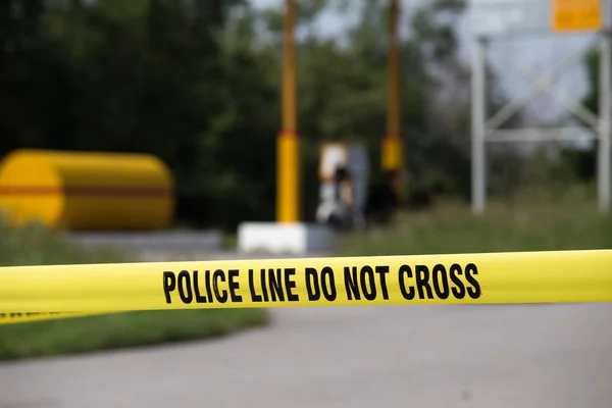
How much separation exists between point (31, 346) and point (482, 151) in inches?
787

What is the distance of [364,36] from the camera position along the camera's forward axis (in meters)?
61.0

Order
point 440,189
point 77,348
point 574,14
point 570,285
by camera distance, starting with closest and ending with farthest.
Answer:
point 570,285, point 77,348, point 574,14, point 440,189

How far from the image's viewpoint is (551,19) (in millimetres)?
27969

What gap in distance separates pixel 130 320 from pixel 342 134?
41.1 metres

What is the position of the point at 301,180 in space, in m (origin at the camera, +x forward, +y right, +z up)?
(45.66, -0.15, 0.81)

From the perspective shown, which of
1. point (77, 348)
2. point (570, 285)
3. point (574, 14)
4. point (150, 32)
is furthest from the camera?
point (150, 32)

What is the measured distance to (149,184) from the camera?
28.7m

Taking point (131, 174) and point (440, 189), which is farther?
point (440, 189)

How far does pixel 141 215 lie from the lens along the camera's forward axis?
2903cm

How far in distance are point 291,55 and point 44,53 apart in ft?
39.2

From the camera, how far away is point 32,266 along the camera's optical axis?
5848 mm

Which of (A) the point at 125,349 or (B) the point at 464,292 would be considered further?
(A) the point at 125,349

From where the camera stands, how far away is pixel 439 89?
62062mm

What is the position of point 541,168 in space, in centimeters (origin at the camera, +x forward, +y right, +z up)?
(3616, 629, 94)

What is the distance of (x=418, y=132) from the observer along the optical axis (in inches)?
2336

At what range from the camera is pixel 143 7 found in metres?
41.1

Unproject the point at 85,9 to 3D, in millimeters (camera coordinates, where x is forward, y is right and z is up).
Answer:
(40562, -6623, 5827)

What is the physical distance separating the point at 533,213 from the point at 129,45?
22.2 metres

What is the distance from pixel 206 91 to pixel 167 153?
7.73 feet

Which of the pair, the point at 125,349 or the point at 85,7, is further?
the point at 85,7

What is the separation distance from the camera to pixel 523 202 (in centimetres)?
2255

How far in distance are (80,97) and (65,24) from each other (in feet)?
8.79
